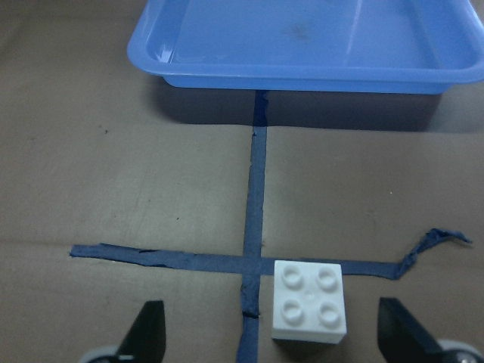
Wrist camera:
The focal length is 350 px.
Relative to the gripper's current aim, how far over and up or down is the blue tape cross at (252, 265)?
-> 0.007 metres left, then 0.008 metres up
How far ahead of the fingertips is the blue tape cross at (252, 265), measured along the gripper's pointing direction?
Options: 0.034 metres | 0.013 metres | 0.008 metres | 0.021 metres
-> 0.034 metres
